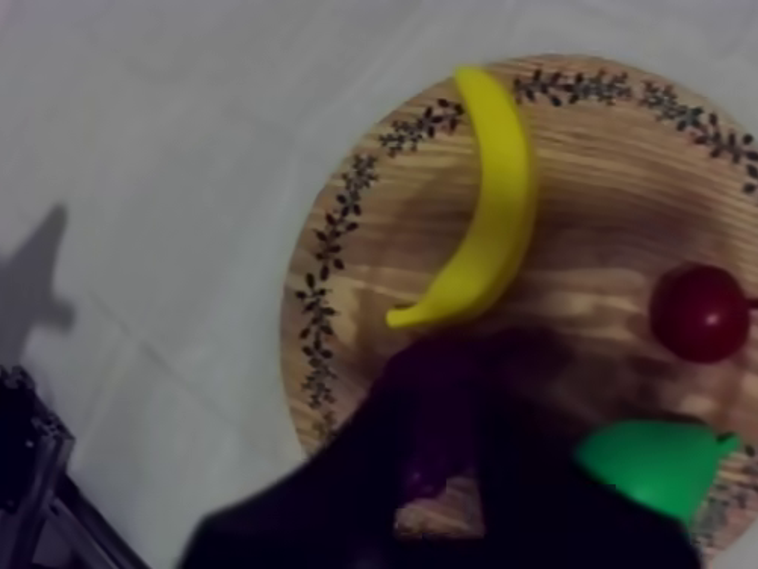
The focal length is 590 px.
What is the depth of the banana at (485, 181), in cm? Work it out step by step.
True size ≈ 12.9 cm
Edge pixels: (445, 324), (510, 92)
Size in pixels = √((510 - 445)² + (324 - 92)²) = 241 px
Distance = focal length × true size / size in pixels = 590 × 12.9 / 241 = 31.6 cm
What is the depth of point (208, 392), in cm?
35.2
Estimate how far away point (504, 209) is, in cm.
29.7
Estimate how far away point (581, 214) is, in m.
0.319
